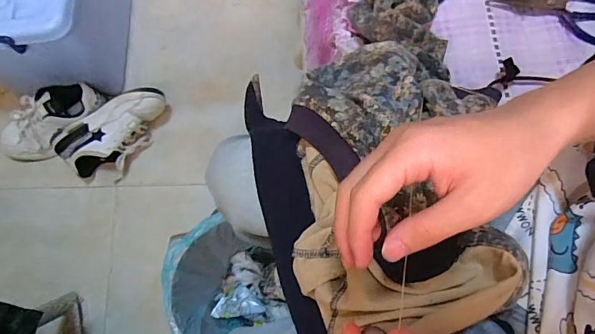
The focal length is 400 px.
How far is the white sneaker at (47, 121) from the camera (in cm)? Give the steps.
Edges: (84, 83), (12, 159)
True span across the view ≈ 24.5 cm
Span in pixels = √((84 - 12)² + (159 - 83)²) = 105 px
Depth = focal length · true span / span in pixels = 400 · 24.5 / 105 = 93.3 cm
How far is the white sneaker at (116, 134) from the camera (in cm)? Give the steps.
Edges: (59, 157), (163, 92)
True span across the view ≈ 28.7 cm
Span in pixels = √((163 - 59)² + (157 - 92)²) = 123 px
Depth = focal length · true span / span in pixels = 400 · 28.7 / 123 = 93.3 cm
